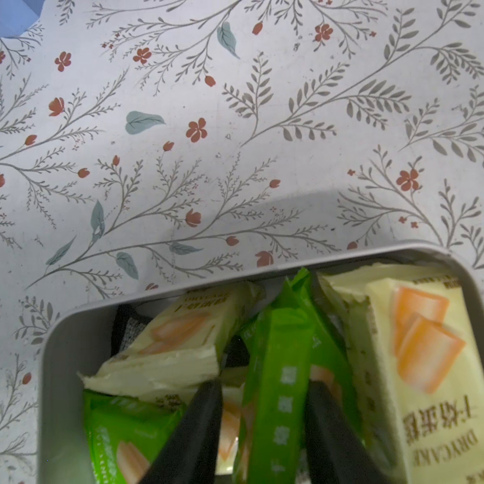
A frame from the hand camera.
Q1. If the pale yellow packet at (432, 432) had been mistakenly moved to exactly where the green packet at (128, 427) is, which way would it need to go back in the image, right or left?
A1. right

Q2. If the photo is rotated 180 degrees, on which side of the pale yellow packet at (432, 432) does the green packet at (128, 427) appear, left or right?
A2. right

